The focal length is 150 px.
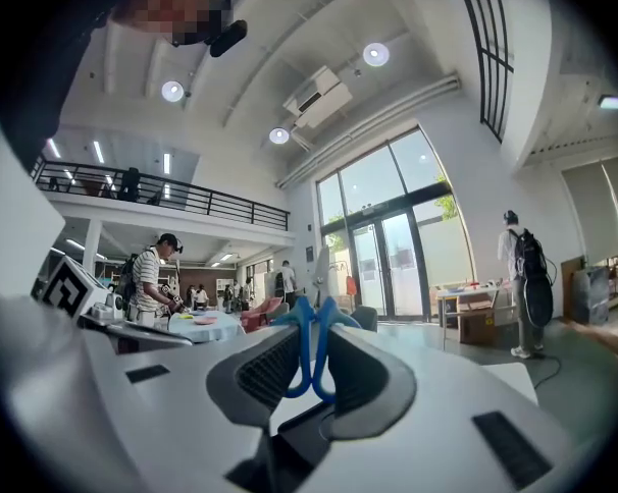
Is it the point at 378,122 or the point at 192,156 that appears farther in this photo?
the point at 192,156

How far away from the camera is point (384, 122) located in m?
3.228

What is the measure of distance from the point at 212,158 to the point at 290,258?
427.0 cm

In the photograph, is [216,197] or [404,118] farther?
[216,197]

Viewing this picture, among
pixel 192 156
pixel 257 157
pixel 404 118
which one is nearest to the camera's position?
pixel 404 118

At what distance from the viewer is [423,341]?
181.6 cm

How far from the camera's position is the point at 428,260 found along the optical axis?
2.662 metres

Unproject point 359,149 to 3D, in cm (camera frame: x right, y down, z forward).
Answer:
(144.1, -285.7, 393.8)

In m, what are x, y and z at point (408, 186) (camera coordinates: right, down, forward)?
(2.331, -1.431, 3.109)

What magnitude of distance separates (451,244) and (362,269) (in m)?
2.107

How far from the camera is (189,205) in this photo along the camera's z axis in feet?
11.492

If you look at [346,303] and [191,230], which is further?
[346,303]

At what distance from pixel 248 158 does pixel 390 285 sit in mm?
6085

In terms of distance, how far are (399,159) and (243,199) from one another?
14.935 ft

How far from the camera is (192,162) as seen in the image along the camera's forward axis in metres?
4.201

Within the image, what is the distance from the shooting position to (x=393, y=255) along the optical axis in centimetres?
323.6

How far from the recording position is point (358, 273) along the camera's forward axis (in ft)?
12.516

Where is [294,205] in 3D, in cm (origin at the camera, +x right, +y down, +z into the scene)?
(-55.1, -152.5, 558.3)

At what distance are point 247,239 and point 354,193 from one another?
10.786 ft

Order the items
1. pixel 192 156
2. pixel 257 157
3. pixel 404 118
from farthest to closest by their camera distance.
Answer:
pixel 257 157, pixel 192 156, pixel 404 118

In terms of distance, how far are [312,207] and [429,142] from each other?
12.173 feet

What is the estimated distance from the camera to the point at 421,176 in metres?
2.887

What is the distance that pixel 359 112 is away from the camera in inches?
148.08
